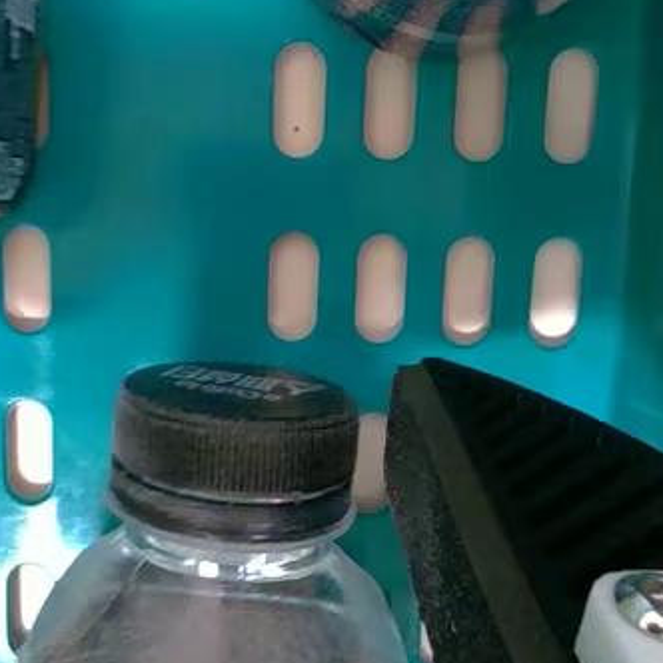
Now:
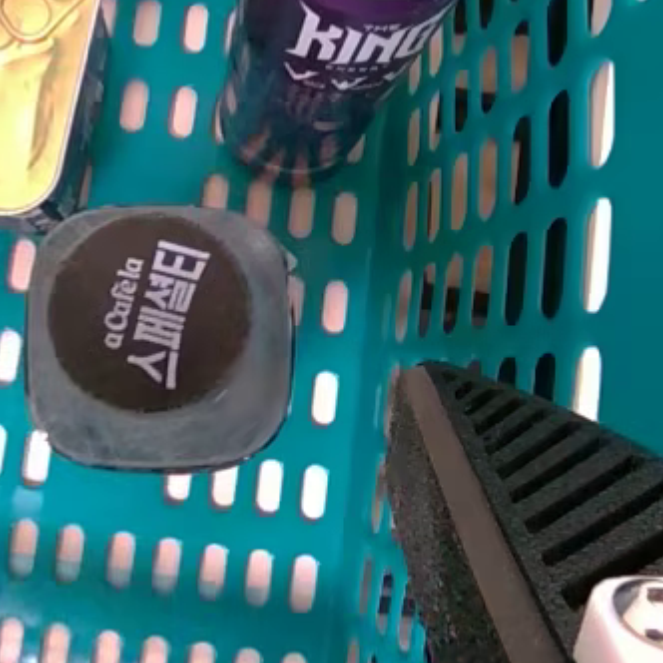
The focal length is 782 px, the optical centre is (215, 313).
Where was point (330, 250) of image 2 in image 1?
[542, 176]
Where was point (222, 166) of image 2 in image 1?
[306, 28]
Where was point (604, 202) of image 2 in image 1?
out of view
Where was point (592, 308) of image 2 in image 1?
out of view
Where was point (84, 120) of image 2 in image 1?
out of view
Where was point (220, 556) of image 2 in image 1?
out of view
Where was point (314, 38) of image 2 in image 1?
out of view
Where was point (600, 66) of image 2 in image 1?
out of view
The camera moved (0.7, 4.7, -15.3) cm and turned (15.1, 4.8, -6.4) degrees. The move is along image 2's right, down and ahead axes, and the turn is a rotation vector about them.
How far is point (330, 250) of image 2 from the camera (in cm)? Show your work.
Same point in image 1: (542, 176)
Lens distortion: small
Without the rotation = (542, 176) rotated by (-15.1, -4.8, 6.4) degrees = (467, 417)
Disparity in y = 417 - 250 = 167 px
Pixels from centre = 417 - 313 = 104 px
Depth = (focal length * move down - pixels from centre * move ahead) / disparity = (782 * 4.7 - 104 * (-15.3)) / 167 = (3675.4 - (-1591.2)) / 167 = 5266.6 / 167 = 31.5 cm
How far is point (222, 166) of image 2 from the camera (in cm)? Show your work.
Same point in image 1: (306, 28)
Lens distortion: small
Without the rotation = (306, 28) rotated by (-15.1, -4.8, 6.4) degrees = (255, 254)
Disparity in y = 254 - 166 = 88 px
Pixels from centre = 254 - 313 = -59 px
Depth = (focal length * move down - pixels from centre * move ahead) / disparity = (782 * 4.7 - (-59) * (-15.3)) / 88 = (3675.4 - 902.7) / 88 = 2772.7 / 88 = 31.5 cm
